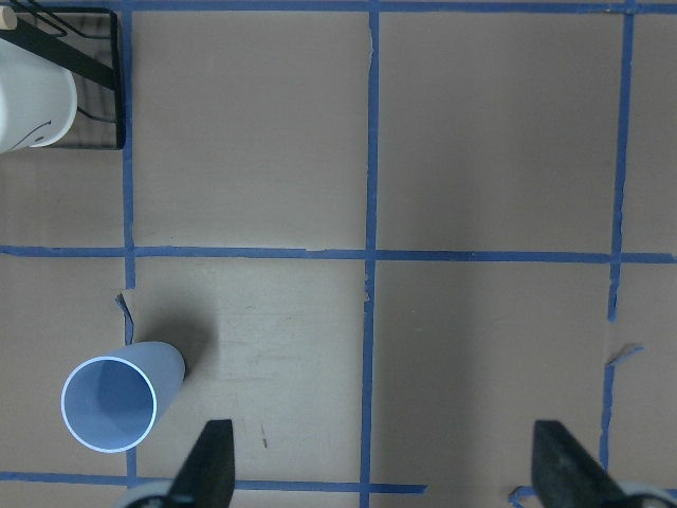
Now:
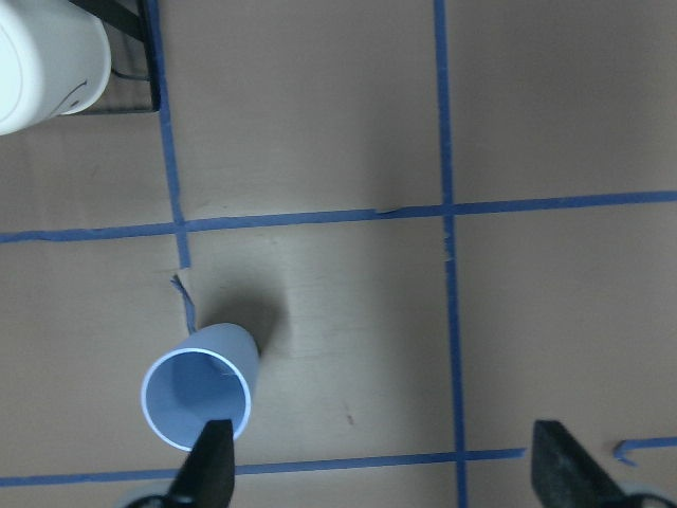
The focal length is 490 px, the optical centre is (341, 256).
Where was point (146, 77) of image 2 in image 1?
[113, 120]
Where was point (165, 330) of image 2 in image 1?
[106, 344]
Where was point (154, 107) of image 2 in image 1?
[119, 145]
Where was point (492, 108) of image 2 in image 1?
[411, 170]
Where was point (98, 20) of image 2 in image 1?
[68, 72]
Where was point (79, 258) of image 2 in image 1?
[37, 272]
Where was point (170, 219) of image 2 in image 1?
[122, 244]
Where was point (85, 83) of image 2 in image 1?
[49, 122]
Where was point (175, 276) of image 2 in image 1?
[119, 295]
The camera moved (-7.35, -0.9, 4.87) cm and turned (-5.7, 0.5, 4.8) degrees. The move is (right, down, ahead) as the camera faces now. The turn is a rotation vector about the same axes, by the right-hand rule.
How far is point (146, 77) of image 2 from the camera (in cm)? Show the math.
In image 1: (113, 120)
Lens distortion: small
Corrected for the turn = (113, 120) rotated by (5.7, -0.5, -4.8) degrees = (87, 86)
Disparity in x = 87 - 146 = -59 px
Pixels from centre = 87 - 341 = -254 px
Depth = (focal length * move right - pixels from centre * move ahead) / disparity = (490 * (-7.35) - (-254) * 4.87) / (-59) = (-3601.5 - (-1236.98)) / (-59) = -2364.52 / (-59) = 40.1 cm
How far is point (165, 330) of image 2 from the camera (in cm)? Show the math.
In image 1: (106, 344)
Lens distortion: small
Corrected for the turn = (106, 344) rotated by (5.7, -0.5, -4.8) degrees = (110, 314)
Disparity in x = 110 - 165 = -55 px
Pixels from centre = 110 - 341 = -231 px
Depth = (focal length * move right - pixels from centre * move ahead) / disparity = (490 * (-7.35) - (-231) * 4.87) / (-55) = (-3601.5 - (-1124.97)) / (-55) = -2476.53 / (-55) = 45.0 cm
